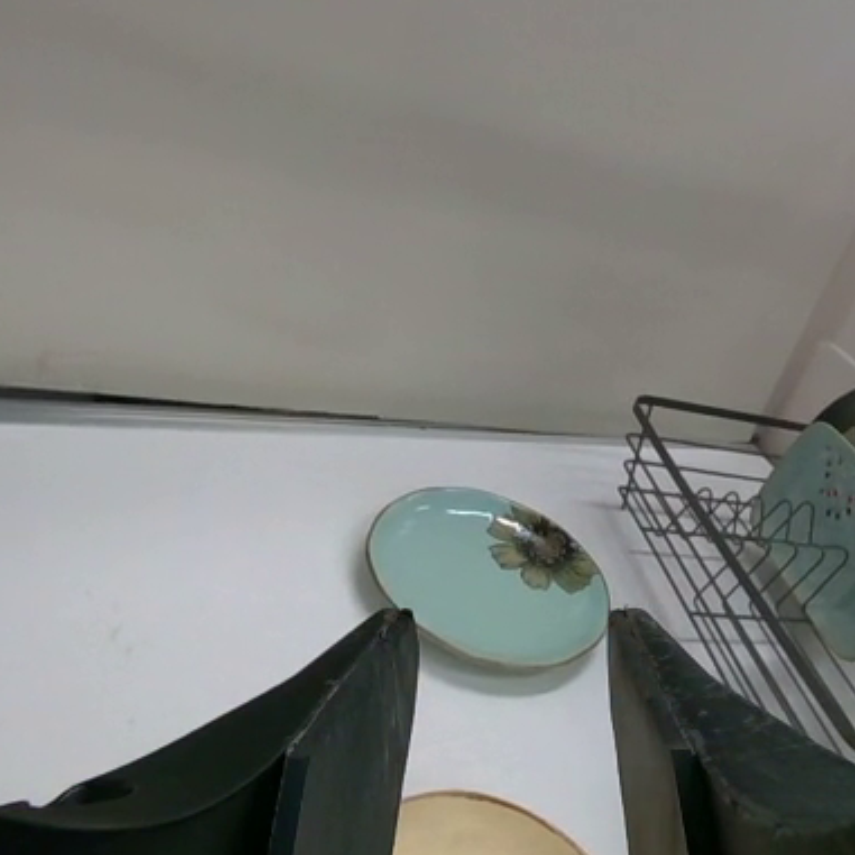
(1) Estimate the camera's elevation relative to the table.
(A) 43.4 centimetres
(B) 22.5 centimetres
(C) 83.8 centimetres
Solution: (A)
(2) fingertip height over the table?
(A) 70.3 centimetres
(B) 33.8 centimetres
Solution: (B)
